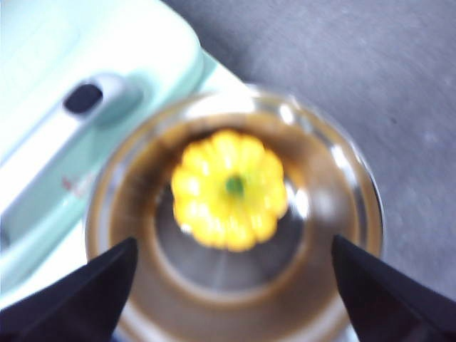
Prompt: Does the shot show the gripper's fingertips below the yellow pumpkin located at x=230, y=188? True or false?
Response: True

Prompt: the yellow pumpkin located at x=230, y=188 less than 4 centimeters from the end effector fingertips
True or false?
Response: False

